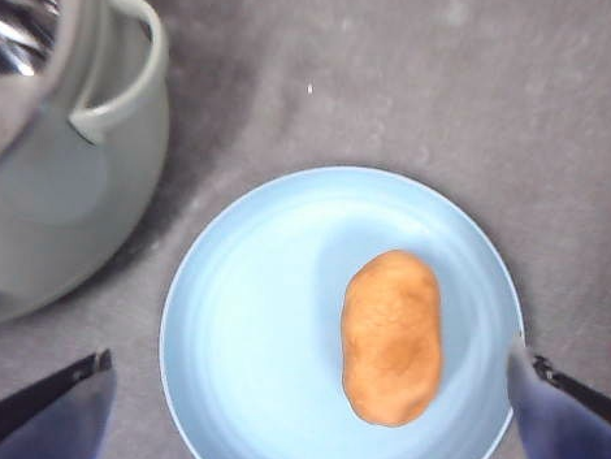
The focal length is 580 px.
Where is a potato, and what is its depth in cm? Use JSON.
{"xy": [391, 350], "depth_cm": 28.4}
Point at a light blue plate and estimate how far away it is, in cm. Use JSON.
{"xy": [250, 337], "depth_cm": 34.9}
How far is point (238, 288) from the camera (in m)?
0.359
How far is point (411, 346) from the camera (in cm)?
28.4
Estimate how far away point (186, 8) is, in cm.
44.0
